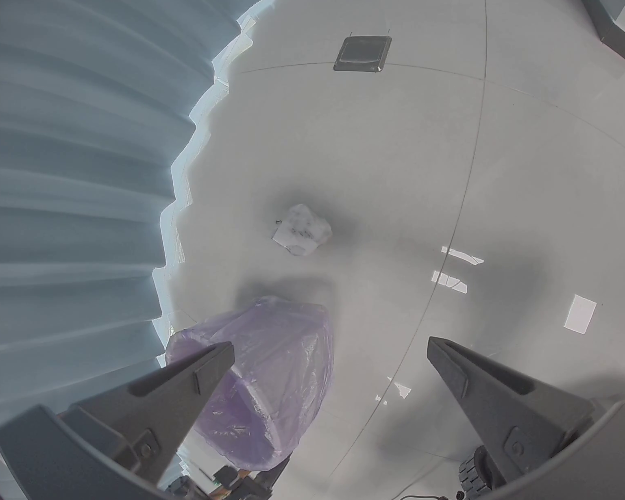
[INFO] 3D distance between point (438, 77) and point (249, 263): 0.596 metres.
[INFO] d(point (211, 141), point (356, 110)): 0.453 metres.
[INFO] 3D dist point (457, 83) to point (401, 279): 0.410 metres.
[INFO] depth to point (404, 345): 0.356 metres.
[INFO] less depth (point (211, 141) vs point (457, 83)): Point (457, 83).
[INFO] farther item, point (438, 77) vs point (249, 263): Point (249, 263).
